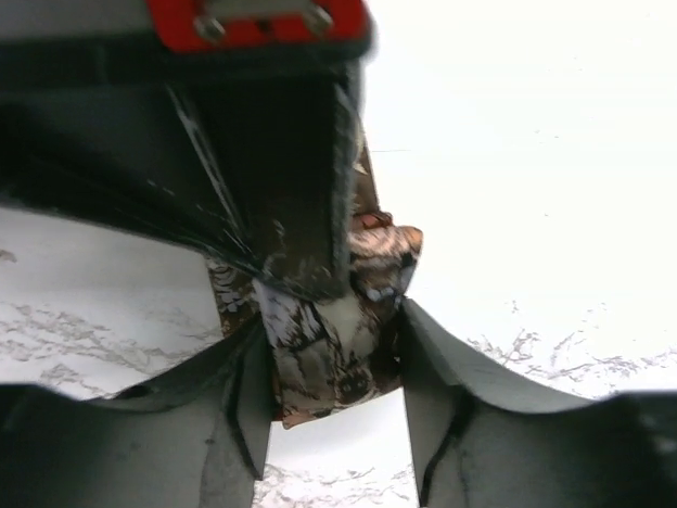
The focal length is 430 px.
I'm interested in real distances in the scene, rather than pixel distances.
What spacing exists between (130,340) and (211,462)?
10.3 cm

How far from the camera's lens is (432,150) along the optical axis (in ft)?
0.473

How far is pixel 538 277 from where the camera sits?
6.53 inches

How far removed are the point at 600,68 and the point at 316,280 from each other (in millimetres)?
119

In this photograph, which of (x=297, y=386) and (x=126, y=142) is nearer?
(x=126, y=142)

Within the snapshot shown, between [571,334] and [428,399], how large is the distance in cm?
11.1

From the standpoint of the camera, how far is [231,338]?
0.108 m

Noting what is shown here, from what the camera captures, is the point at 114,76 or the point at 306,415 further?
the point at 306,415

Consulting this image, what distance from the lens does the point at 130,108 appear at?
68mm

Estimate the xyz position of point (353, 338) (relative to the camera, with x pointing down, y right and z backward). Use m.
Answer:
(0.024, 0.004, -0.122)

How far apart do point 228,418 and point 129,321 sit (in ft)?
0.304

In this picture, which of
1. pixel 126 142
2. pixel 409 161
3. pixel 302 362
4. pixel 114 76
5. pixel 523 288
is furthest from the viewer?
pixel 523 288

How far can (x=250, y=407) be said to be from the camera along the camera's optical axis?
99 mm

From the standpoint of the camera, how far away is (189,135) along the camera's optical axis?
7.2cm

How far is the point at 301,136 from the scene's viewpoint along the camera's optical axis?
0.066 metres

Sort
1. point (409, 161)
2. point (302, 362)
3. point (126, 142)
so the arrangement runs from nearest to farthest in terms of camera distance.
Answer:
1. point (126, 142)
2. point (302, 362)
3. point (409, 161)

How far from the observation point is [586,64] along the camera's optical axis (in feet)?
0.456

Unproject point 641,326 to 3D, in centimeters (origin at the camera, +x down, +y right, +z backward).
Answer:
(3.1, 13.0, -17.9)

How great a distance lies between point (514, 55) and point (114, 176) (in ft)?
0.405

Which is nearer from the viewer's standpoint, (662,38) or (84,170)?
(84,170)

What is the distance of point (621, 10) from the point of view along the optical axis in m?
0.134

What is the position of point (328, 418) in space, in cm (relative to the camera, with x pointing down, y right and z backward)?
(7.0, -0.4, -18.0)
